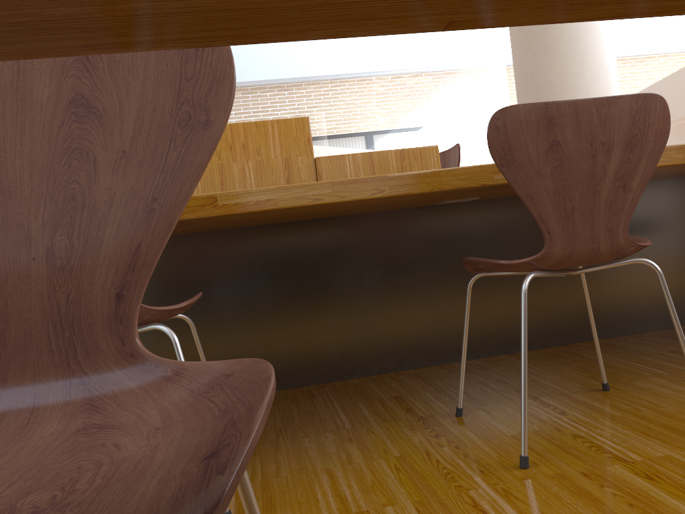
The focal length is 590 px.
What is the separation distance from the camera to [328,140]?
679 cm

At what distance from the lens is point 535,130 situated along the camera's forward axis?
114 cm

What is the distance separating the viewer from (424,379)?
1909mm

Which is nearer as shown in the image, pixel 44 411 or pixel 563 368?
pixel 44 411

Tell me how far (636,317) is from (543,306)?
0.37 meters

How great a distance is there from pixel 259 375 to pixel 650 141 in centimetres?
110

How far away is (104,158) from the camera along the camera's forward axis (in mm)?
494

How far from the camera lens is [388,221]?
2.04 meters

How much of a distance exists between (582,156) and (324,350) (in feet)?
3.71

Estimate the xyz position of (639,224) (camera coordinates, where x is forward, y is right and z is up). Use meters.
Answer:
(2.19, 1.10, 0.12)

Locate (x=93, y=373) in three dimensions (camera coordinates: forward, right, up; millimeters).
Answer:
(466, -195, -91)

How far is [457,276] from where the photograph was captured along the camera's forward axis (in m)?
2.09

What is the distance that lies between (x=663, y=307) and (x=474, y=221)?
31.6 inches

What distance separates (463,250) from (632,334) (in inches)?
28.5

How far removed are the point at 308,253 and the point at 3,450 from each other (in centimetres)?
163

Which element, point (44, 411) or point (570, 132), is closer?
point (44, 411)

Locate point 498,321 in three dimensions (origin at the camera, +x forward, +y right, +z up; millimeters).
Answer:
(2110, 553, -230)

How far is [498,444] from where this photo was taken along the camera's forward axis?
1.28 metres

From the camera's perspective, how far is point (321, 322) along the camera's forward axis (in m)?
2.01

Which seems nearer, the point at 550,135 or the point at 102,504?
the point at 102,504

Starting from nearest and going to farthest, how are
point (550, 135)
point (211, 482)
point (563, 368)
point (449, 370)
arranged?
point (211, 482) → point (550, 135) → point (563, 368) → point (449, 370)

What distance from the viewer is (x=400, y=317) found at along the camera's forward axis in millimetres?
2054

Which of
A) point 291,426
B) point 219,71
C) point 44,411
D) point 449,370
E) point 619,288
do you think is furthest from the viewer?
point 619,288
